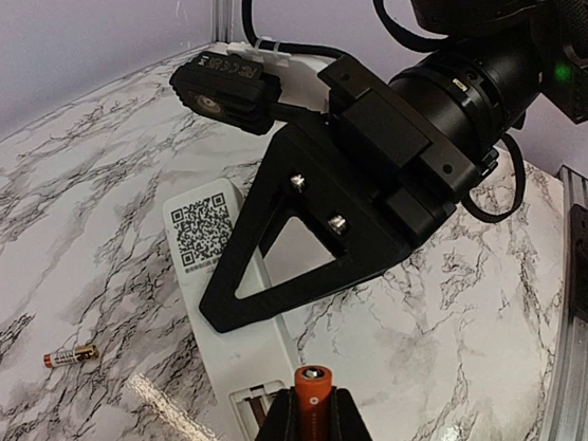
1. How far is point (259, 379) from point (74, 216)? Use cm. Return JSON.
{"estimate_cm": 28.4}
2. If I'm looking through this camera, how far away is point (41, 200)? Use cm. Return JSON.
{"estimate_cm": 32.5}
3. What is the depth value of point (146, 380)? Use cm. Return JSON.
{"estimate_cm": 21.6}
